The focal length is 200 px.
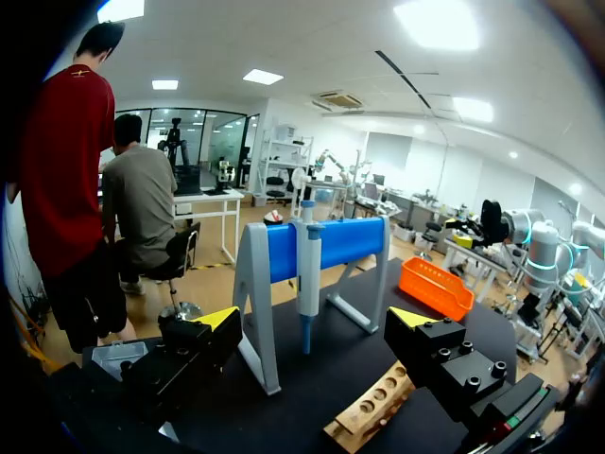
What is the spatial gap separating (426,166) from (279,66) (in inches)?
169.58

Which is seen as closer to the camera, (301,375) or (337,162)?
(301,375)

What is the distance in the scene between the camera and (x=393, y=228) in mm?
4156

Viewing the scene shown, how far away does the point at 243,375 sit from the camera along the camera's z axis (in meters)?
0.28

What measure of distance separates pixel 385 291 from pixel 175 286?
1671 millimetres

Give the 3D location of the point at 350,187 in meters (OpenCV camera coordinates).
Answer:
(0.571, -0.744, 2.950)

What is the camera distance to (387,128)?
4.62m

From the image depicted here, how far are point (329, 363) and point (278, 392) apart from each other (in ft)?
0.40

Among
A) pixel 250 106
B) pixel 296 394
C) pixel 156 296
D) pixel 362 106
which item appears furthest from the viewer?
pixel 250 106

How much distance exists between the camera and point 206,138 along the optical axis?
441.5 centimetres

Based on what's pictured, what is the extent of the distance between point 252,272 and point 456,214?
441.6 cm

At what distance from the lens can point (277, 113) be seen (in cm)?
406.1

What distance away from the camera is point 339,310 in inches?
19.90

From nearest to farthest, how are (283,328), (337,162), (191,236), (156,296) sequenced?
(283,328)
(191,236)
(156,296)
(337,162)

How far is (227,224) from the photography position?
2.94m

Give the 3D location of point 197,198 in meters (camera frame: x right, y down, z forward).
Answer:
(-0.928, -0.311, 1.404)

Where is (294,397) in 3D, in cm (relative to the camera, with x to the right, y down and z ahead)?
(-3.1, 27.6, 26.2)

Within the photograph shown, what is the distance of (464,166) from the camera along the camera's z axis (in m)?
3.69

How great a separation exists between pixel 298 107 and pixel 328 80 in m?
1.85

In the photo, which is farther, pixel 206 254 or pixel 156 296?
pixel 206 254

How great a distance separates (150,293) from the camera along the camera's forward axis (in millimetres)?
1230

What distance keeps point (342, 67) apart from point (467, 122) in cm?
238.8

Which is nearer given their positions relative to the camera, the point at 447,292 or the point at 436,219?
the point at 447,292
